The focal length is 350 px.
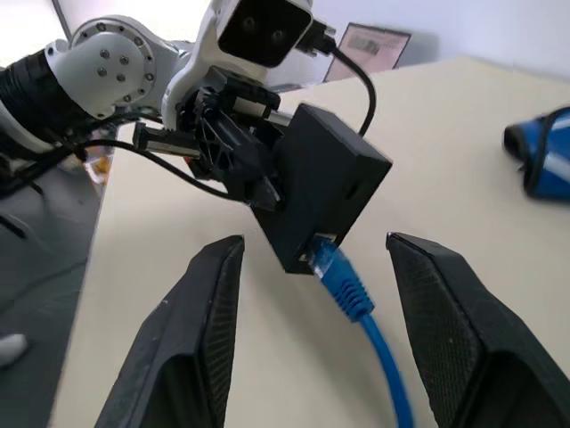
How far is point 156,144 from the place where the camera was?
193 mm

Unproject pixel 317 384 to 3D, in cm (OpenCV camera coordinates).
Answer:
(2.4, 10.6, 21.4)

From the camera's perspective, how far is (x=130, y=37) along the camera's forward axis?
0.760ft

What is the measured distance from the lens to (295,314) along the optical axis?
25.7cm

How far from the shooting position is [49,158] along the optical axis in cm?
27.5

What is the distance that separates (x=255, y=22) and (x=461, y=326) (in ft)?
0.539

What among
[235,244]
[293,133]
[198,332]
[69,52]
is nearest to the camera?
[198,332]

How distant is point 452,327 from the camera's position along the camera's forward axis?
0.065 meters

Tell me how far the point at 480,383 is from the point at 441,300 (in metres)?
0.016

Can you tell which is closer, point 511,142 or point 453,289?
point 453,289

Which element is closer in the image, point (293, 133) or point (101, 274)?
point (293, 133)

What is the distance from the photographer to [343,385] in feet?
0.696

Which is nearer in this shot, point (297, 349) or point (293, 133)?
point (293, 133)

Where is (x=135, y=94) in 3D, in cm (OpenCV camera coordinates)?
(-10.3, -8.4, 25.0)

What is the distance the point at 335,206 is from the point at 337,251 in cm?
1.9

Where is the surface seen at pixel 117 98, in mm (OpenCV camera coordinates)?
(-115, -80, 247)

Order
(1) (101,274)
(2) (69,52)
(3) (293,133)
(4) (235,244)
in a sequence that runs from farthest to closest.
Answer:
(1) (101,274)
(2) (69,52)
(3) (293,133)
(4) (235,244)

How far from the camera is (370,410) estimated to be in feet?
0.652

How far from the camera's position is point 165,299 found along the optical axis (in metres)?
0.069

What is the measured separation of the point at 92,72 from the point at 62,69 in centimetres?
1.7

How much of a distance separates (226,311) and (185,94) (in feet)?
0.520

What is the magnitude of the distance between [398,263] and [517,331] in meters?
0.038

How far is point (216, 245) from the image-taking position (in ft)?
0.287
